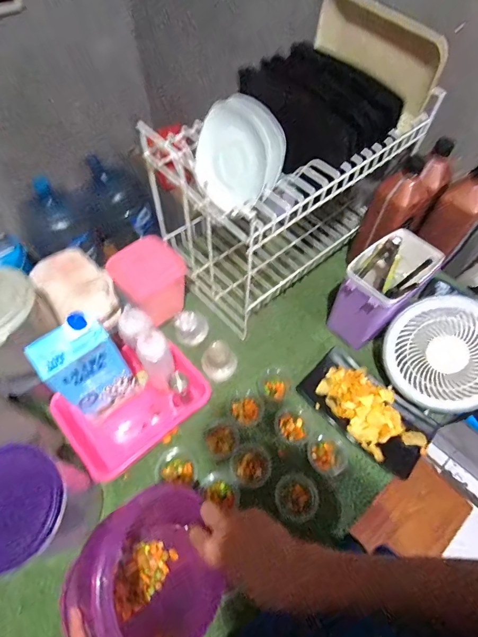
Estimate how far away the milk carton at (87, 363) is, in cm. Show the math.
Edge pixels: (55, 328), (112, 406)
Physical size: about 14.8 cm
Apparent size = sqrt((112 - 55)^2 + (406 - 328)^2) = 97 px
Focal length: about 350 px
Depth = focal length * physical size / apparent size = 350 * 14.8 / 97 = 53.4 cm
